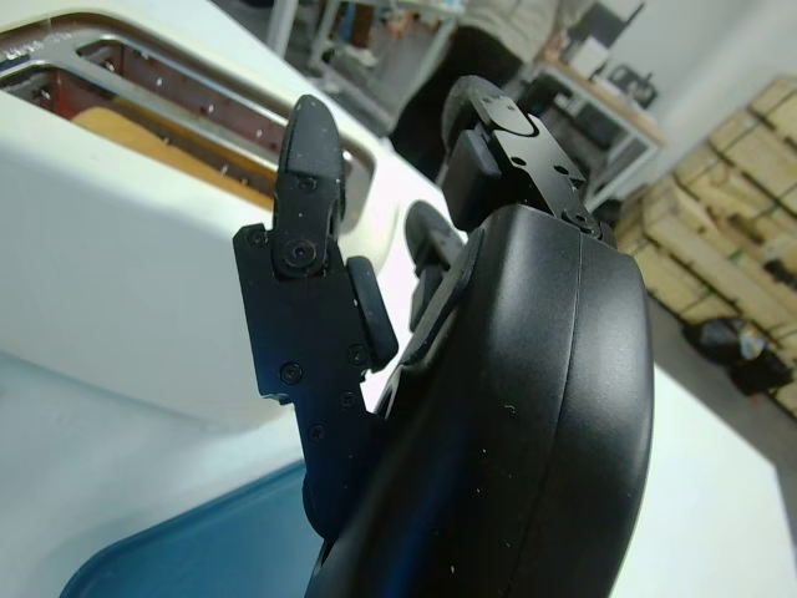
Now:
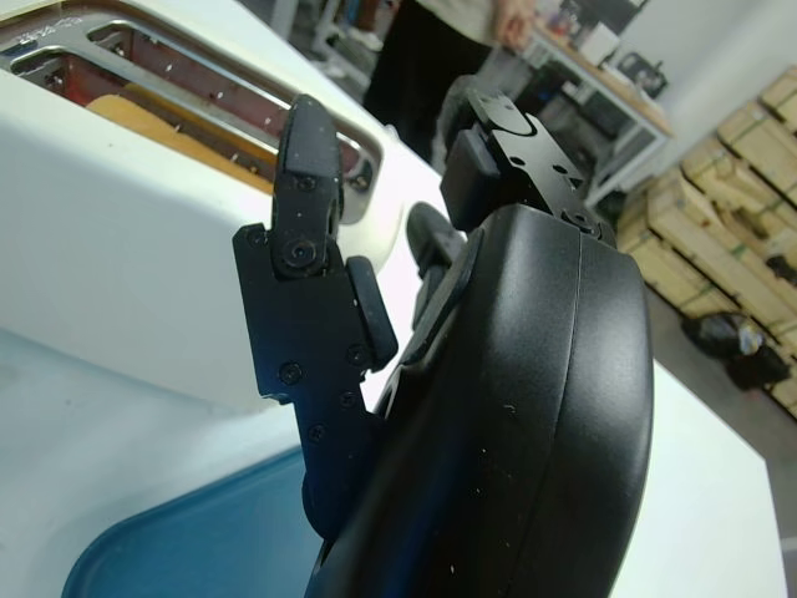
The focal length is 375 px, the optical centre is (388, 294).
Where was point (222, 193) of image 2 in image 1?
[211, 204]
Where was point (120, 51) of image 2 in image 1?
[110, 66]
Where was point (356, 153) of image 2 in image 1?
[349, 164]
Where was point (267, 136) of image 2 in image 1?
[258, 148]
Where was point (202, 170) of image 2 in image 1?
[190, 181]
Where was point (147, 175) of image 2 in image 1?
[134, 187]
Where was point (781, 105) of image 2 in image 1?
[771, 112]
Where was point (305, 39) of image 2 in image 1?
[301, 56]
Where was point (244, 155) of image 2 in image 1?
[235, 167]
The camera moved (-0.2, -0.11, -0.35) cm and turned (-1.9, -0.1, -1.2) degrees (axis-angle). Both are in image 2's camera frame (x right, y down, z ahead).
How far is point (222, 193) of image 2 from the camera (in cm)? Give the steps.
Match in image 1: (211, 204)
Lens distortion: small
Corrected for the turn = (211, 204) rotated by (1.9, 0.1, 1.2) degrees = (212, 187)
Shift in x = 212 - 222 = -10 px
Pixels from centre = 212 - 388 = -176 px
Depth = (focal length × move right - pixels from centre × move ahead) / shift = (375 × (-0.2) - (-176) × (-0.35)) / (-10) = (-75 - 61.6) / (-10) = -136.6 / (-10) = 13.7 cm
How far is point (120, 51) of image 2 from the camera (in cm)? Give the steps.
Match in image 1: (110, 66)
Lens distortion: small
Corrected for the turn = (110, 66) rotated by (1.9, 0.1, 1.2) degrees = (110, 43)
Shift in x = 110 - 120 = -10 px
Pixels from centre = 110 - 388 = -278 px
Depth = (focal length × move right - pixels from centre × move ahead) / shift = (375 × (-0.2) - (-278) × (-0.35)) / (-10) = (-75 - 97.3) / (-10) = -172.3 / (-10) = 17.2 cm
